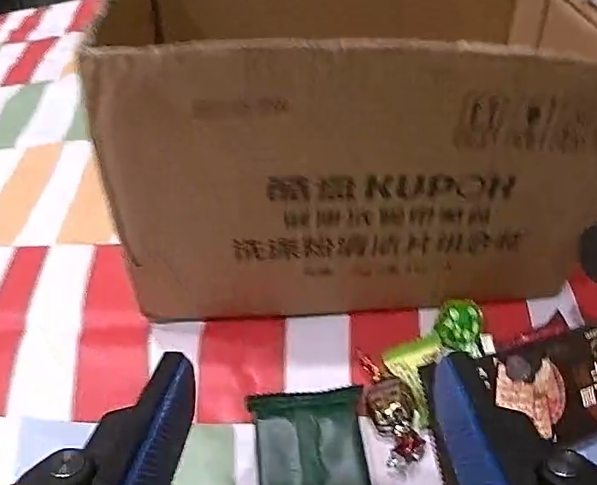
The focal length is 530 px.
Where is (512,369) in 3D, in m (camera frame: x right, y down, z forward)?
(0.095, 0.057, 0.217)

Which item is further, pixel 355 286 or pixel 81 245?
pixel 81 245

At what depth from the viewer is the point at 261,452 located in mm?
214

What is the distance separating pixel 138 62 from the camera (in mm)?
161

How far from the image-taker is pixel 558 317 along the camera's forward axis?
25.9 centimetres

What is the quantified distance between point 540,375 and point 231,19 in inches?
10.13

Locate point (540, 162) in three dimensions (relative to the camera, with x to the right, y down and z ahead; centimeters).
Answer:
(10.1, -3.3, 20.1)

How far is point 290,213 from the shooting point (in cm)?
21.5

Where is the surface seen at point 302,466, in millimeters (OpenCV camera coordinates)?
(1, 95, 209)

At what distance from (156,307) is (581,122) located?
0.214 meters

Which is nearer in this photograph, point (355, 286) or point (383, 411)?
point (383, 411)

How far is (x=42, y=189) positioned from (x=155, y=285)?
162 mm

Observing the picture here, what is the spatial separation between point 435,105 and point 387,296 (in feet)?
0.370

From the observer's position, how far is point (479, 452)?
0.086 m

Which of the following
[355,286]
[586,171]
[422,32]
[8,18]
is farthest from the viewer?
[8,18]

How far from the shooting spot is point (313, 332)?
0.878 feet

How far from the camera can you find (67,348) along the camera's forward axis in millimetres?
257

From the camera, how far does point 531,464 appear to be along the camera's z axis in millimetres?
79

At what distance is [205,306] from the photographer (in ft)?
0.851

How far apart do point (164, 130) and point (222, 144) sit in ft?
0.072

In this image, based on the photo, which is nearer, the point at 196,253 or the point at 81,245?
the point at 196,253

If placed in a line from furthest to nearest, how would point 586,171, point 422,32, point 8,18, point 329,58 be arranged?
point 8,18 → point 422,32 → point 586,171 → point 329,58

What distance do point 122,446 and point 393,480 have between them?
162 mm
